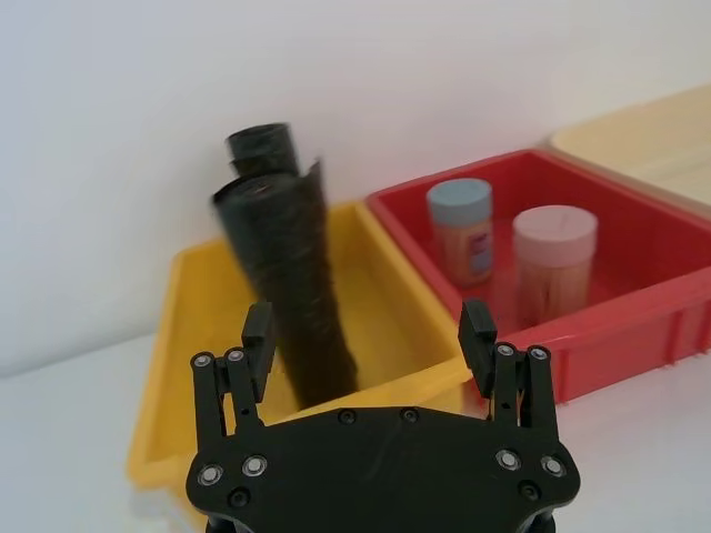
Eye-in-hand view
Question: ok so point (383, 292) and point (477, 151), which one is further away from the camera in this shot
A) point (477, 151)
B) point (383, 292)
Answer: A) point (477, 151)

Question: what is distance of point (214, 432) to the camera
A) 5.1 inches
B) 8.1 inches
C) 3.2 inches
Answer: A) 5.1 inches

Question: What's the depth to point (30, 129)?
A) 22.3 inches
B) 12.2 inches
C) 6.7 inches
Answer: B) 12.2 inches

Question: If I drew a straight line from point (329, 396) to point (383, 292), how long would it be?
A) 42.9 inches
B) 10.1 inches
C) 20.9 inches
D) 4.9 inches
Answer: D) 4.9 inches

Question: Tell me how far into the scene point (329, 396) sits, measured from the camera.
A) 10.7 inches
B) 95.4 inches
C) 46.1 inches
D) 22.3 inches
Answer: A) 10.7 inches

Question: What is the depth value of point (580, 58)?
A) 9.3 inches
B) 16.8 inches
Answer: B) 16.8 inches

